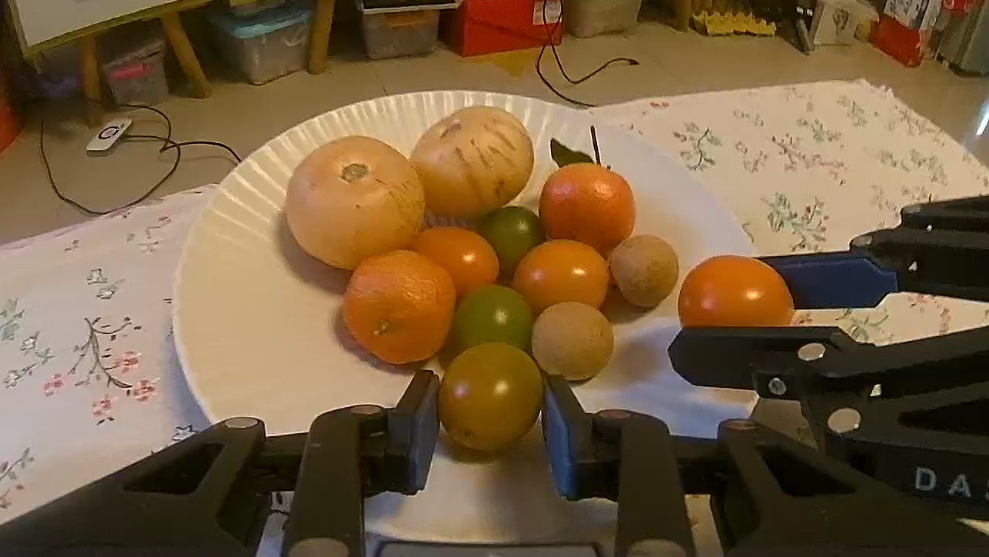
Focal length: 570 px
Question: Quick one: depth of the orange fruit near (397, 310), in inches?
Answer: 7.1 in.

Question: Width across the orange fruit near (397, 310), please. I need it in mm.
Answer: 36 mm.

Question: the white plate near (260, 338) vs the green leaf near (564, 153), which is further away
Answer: The green leaf.

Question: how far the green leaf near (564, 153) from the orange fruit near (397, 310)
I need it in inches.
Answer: 3.9 in.

